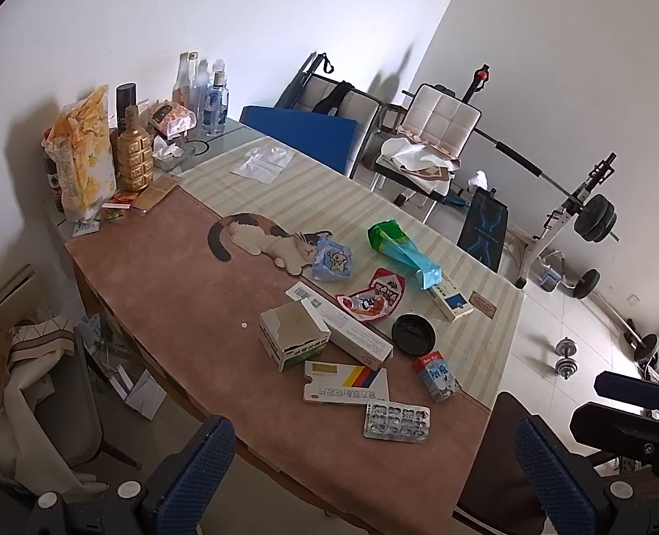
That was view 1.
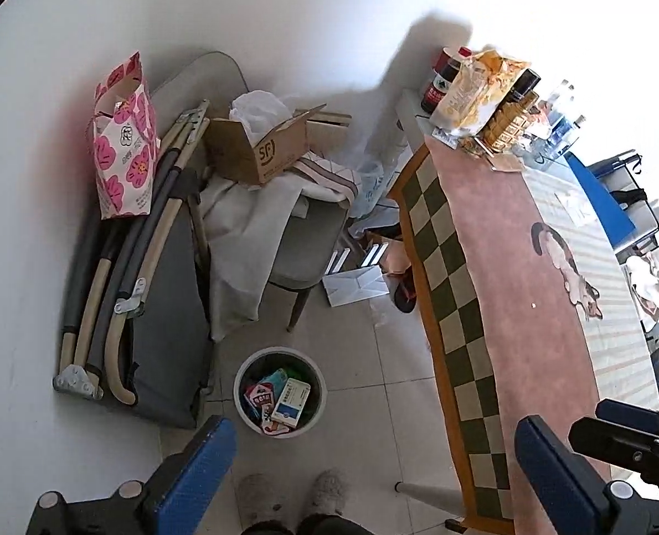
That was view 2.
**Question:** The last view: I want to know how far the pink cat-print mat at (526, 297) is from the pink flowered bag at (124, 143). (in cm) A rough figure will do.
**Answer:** 76 centimetres

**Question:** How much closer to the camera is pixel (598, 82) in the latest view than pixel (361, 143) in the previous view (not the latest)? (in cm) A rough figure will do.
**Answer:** 56 centimetres

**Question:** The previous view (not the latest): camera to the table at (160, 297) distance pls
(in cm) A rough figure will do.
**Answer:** 59 centimetres

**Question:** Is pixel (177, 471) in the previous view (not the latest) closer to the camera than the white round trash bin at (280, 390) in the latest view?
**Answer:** yes

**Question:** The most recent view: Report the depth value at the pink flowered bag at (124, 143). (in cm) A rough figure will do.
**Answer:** 39 centimetres

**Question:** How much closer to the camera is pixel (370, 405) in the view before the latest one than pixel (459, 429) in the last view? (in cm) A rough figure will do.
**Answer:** 9 centimetres

